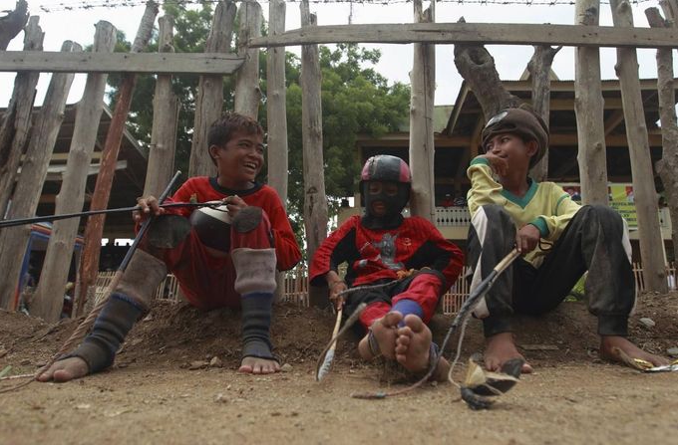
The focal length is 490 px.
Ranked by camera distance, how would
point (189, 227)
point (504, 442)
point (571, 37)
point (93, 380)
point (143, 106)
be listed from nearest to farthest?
point (504, 442) < point (93, 380) < point (189, 227) < point (571, 37) < point (143, 106)

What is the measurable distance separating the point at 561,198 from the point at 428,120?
4.11 feet

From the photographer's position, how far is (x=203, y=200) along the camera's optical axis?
8.93ft

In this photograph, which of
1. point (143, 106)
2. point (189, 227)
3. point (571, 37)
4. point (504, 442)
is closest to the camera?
point (504, 442)

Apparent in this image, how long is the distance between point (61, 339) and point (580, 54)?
3911 millimetres

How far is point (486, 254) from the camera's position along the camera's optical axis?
2139mm

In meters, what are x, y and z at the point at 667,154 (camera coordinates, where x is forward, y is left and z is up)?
(3.60, -2.42, 0.50)

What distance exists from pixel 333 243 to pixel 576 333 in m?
1.43

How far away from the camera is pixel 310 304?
10.5ft

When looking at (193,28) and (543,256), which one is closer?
(543,256)

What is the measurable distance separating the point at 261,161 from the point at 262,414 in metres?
1.72

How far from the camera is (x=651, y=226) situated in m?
3.26

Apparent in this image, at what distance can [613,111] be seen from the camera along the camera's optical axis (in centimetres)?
1106

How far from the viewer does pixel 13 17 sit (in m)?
3.93

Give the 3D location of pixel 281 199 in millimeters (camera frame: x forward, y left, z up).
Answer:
(3371, 396, 159)

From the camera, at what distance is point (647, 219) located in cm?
327

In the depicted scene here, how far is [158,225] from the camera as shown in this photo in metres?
2.29

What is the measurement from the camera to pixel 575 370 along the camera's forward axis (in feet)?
6.87

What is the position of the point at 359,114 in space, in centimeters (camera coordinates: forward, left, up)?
(1213, -51, 268)

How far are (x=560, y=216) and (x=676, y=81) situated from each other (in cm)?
806

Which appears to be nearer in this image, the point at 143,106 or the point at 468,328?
the point at 468,328

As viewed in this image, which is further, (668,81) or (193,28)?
(193,28)

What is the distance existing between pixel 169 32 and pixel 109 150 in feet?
3.79
